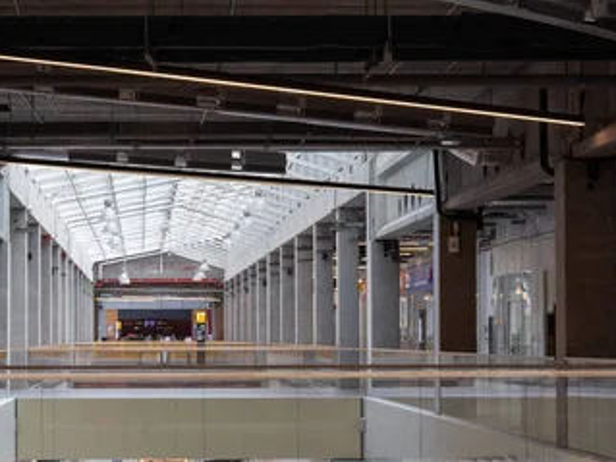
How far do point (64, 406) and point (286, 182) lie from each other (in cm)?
825

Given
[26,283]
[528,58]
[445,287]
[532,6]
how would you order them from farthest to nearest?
1. [26,283]
2. [445,287]
3. [528,58]
4. [532,6]

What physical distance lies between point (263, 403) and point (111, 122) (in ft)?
41.9

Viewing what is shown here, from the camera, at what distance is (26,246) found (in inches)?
1523

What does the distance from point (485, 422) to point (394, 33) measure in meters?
4.48

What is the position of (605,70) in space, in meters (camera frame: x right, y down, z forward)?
(3.99, -2.15, 19.50)

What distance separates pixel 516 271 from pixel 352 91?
2356cm

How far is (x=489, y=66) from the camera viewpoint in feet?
70.5

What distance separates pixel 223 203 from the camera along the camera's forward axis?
59598 millimetres

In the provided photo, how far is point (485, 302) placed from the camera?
41.1 meters

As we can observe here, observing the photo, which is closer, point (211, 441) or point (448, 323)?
point (211, 441)

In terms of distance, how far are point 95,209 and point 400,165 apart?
22.7m

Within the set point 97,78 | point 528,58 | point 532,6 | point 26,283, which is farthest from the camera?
point 26,283

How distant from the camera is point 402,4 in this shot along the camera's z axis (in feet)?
58.5

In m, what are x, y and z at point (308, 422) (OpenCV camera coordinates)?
(0.00, 2.02, 15.20)

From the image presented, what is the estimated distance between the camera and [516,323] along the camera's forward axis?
3729cm

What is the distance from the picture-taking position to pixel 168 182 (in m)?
51.1

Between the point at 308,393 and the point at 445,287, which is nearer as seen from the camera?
the point at 308,393

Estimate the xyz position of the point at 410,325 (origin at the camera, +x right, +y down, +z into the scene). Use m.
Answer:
(3.58, 3.32, 50.62)

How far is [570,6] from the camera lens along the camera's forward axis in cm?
1194

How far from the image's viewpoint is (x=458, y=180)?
94.3 feet

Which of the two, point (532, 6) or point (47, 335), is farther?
point (47, 335)

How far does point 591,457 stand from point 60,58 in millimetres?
5877
